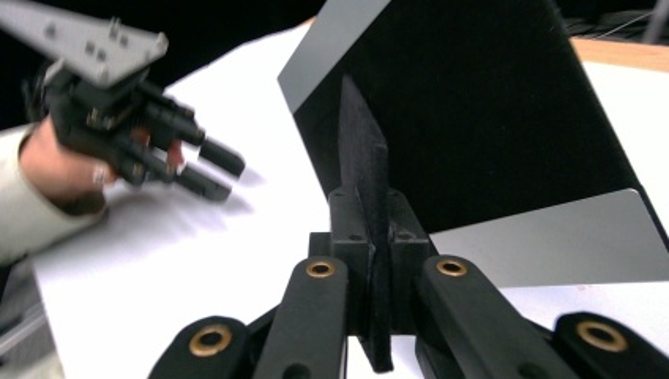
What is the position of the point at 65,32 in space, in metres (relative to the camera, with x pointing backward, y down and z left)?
(-0.206, -0.095, 0.163)

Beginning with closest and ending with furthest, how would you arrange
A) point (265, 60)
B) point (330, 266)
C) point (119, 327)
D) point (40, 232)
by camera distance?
point (330, 266), point (119, 327), point (40, 232), point (265, 60)

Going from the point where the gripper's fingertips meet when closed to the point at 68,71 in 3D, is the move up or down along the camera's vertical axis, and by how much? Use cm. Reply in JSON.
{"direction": "up", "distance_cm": 8.4}

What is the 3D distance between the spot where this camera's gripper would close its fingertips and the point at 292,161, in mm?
235

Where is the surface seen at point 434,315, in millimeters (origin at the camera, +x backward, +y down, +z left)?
(-65, 24, -19)

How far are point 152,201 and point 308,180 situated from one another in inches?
6.34

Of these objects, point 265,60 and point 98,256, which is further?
point 265,60

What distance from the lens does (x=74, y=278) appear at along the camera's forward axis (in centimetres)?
28.8

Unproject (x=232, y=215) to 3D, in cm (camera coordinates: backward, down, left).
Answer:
(-30.4, 2.3, 9.0)

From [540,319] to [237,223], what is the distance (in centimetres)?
22.9

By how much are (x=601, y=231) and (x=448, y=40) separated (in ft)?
0.257

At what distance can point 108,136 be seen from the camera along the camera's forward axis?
238 millimetres

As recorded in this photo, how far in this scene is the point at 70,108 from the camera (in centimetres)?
22.8

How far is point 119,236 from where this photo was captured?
12.38 inches

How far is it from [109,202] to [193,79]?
0.857 ft

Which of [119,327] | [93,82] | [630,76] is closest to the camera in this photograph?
[93,82]

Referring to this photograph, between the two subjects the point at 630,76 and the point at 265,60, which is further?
the point at 265,60

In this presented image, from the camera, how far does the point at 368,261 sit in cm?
7.9

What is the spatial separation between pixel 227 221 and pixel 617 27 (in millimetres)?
2010

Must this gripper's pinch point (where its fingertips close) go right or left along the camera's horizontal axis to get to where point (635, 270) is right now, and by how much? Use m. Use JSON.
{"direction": "right", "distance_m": 0.087}

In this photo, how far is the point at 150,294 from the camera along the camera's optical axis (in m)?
0.261

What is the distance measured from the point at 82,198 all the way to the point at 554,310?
0.374m

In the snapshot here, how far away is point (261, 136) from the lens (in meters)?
0.384

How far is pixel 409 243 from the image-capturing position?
0.077 m

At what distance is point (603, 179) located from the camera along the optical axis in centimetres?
8.7

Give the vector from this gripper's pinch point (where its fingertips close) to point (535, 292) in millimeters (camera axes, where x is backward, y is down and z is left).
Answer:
(-86, 54, -109)

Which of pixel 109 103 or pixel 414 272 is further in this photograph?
pixel 109 103
